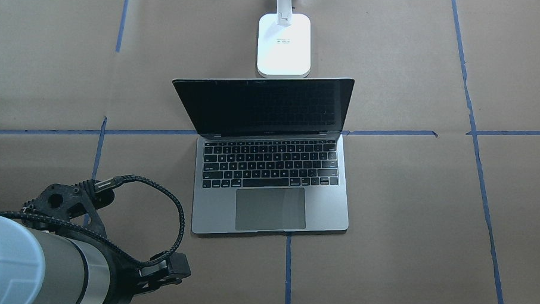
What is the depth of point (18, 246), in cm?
26.3
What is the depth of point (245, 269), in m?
0.795
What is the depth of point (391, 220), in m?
0.829
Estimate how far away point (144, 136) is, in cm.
88.9
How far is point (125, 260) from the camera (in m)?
0.422
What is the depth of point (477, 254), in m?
0.809
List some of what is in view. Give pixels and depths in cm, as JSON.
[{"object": "white desk lamp", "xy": [284, 37], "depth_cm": 96.1}]
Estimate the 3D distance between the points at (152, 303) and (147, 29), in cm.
62.9
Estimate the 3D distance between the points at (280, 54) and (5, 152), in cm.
61.8
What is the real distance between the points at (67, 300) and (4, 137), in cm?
75.3
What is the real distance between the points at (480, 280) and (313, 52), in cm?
60.4
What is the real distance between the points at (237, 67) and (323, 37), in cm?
21.7
